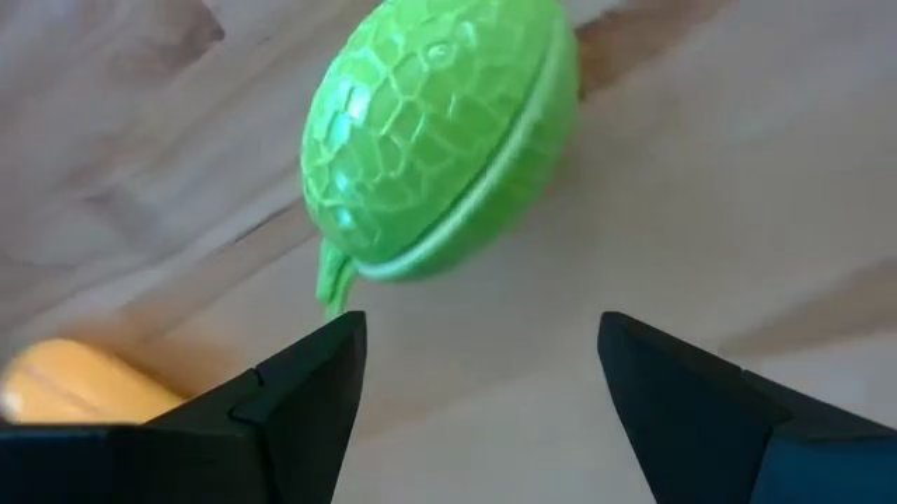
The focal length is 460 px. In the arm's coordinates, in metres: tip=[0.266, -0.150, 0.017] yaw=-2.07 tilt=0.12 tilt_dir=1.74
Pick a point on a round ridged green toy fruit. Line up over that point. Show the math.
Round ridged green toy fruit: pixel (440, 125)
Going straight down, the gripper lands at: (495, 275)
Error right in the image ≈ -0.010 m
Error up in the image ≈ 0.052 m
Image right, in the arm's axes = (cos(yaw), sin(yaw)) = (cos(-2.07), sin(-2.07)) = (-0.479, -0.878)
Image up, in the arm's axes = (-sin(yaw), cos(yaw)) = (0.878, -0.479)
Move = error right · image right + error up · image up = -0.010 · (-0.479, -0.878) + 0.052 · (0.878, -0.479) = (0.050, -0.016) m
Goal = tip + move = (0.266, -0.150) + (0.050, -0.016) = (0.316, -0.166) m
Distance to move = √(0.050² + (-0.016)²) = 0.052 m
Lined up before the move (within 0.02 m)? 0.052 ≥ 0.02, so no
